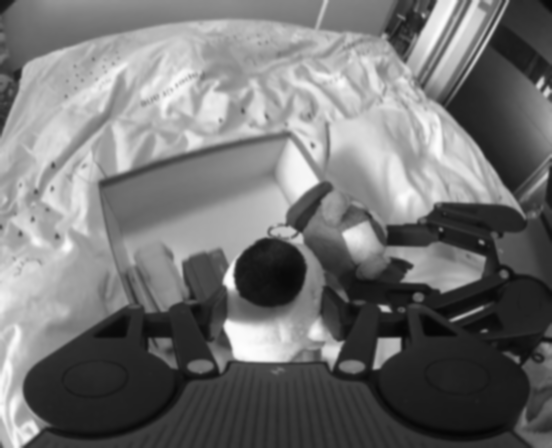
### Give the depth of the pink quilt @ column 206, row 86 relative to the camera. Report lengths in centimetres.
Approximately 51.4 centimetres

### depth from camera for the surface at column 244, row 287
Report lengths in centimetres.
Approximately 13.3 centimetres

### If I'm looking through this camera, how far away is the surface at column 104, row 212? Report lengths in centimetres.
Approximately 24.2 centimetres

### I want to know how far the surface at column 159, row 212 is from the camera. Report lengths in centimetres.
Approximately 36.7 centimetres

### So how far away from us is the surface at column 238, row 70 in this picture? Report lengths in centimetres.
Approximately 63.3 centimetres

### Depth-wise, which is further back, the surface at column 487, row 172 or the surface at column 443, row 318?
The surface at column 487, row 172

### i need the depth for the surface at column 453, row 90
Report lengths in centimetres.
Approximately 146.0 centimetres

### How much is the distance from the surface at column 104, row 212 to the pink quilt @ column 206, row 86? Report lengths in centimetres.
Approximately 41.7 centimetres

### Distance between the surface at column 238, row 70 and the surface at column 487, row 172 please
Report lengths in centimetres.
Approximately 81.2 centimetres

